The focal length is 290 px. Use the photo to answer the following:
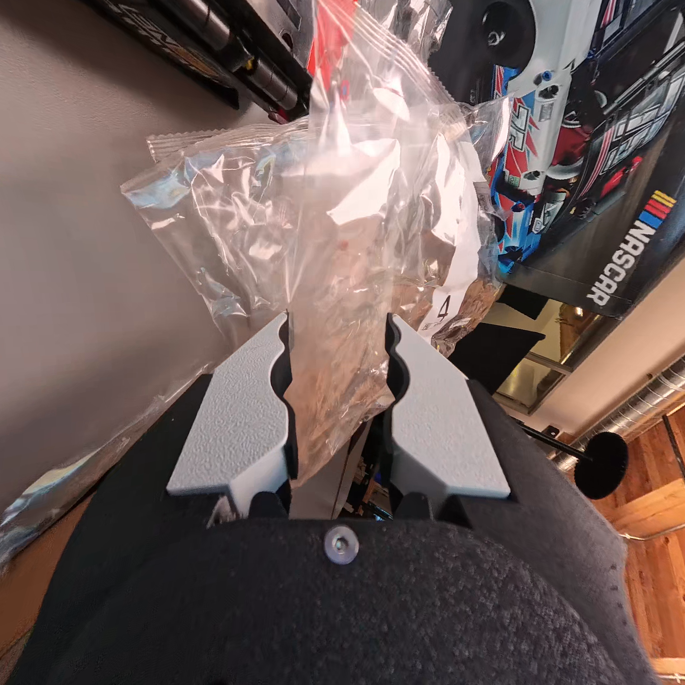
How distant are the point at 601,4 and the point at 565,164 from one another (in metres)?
0.107

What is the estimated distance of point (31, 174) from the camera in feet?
0.287

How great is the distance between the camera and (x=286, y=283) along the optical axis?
0.441 ft

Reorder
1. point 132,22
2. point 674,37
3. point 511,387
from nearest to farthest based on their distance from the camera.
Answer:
point 132,22 < point 674,37 < point 511,387

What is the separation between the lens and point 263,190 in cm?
12.1

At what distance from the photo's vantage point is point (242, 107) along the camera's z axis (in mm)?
137

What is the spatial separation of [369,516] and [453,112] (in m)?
4.918

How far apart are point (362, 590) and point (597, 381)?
4.890 metres

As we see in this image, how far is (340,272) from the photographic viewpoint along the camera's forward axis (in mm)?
134

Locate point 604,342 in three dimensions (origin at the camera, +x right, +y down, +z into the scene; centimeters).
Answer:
(308.3, 0.1, 339.9)

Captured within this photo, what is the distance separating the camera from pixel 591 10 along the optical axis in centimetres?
22.3

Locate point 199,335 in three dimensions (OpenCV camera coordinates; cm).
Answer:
(-8.5, -0.4, 17.2)

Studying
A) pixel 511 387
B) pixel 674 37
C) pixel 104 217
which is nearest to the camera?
pixel 104 217

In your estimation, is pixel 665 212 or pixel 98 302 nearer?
pixel 98 302

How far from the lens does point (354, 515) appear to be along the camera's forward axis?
3955 millimetres

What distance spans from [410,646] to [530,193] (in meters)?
0.338

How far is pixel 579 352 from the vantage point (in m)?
3.765

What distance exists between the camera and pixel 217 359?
194 mm

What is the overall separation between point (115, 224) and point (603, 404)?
16.922 ft

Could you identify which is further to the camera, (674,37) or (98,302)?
(674,37)

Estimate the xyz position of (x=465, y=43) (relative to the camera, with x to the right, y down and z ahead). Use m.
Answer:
(0.112, -0.274, 0.265)

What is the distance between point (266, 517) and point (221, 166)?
124 millimetres
